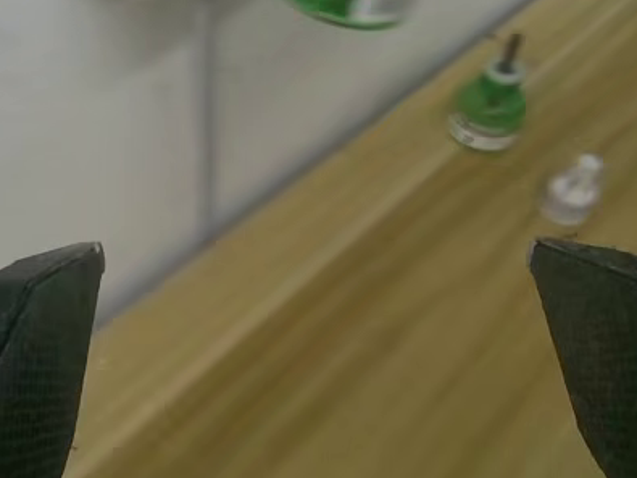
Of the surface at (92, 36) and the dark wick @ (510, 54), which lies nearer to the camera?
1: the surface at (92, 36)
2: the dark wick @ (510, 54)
1
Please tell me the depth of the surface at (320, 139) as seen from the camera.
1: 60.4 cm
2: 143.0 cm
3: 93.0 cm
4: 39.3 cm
4
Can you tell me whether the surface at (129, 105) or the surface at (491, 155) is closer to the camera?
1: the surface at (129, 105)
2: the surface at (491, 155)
1
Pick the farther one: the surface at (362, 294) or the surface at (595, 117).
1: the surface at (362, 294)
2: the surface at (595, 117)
2
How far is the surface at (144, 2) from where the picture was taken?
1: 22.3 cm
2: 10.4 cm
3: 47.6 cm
1
